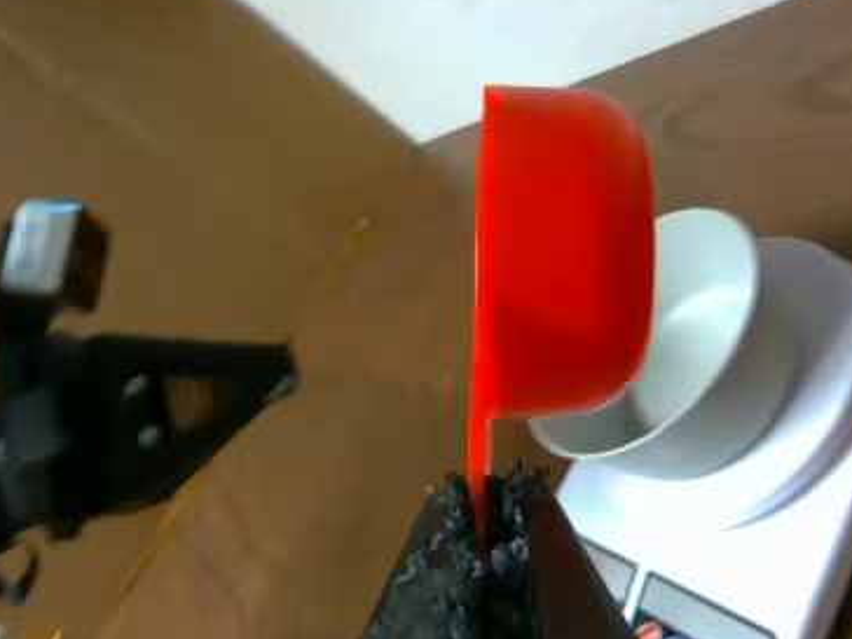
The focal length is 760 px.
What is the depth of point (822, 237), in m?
0.379
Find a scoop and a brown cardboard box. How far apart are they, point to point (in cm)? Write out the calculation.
Scoop: pixel (565, 172), depth ≈ 9.6 cm
Brown cardboard box: pixel (83, 80), depth ≈ 92.8 cm
Offset across the image ≈ 53.4 cm
Depth offset = 92.8 - 9.6 = 83.2 cm
Total distance = √(offset across the image² + depth offset²) = √(53.4² + 83.2²) = 98.9 cm
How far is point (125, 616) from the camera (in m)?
0.894
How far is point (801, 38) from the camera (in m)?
0.499
